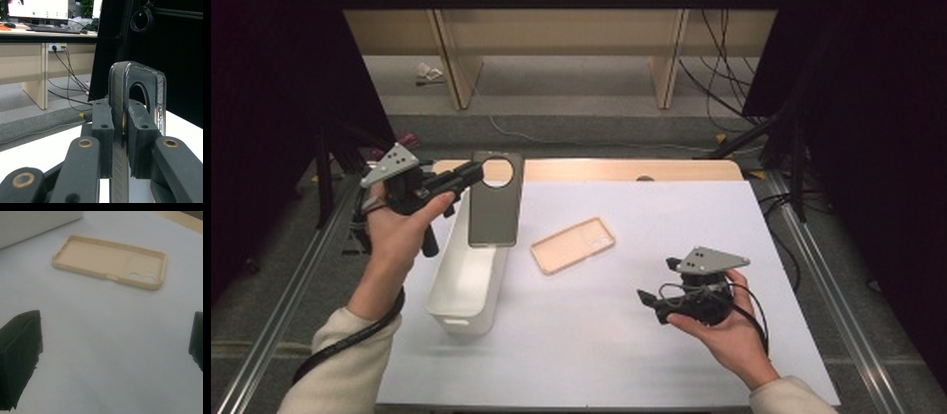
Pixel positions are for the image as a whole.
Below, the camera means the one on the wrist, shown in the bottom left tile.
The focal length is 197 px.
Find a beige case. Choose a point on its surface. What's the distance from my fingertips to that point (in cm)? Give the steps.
Where the fingertips would meet: at (113, 322), depth ≈ 11.2 cm
Beige case: at (112, 255), depth ≈ 30.3 cm
Forward = object depth − fingertip depth = 30.3 − 11.2 = 19.1 cm
Right of the fingertips ≈ 1.4 cm
Down from the fingertips ≈ -9.0 cm
Distance = √(forward² + right² + down²) = √(19.1² + 1.4² + (-9.0)²) = 21.2 cm
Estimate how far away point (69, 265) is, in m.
0.278
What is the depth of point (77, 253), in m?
0.305
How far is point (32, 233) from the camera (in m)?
0.325
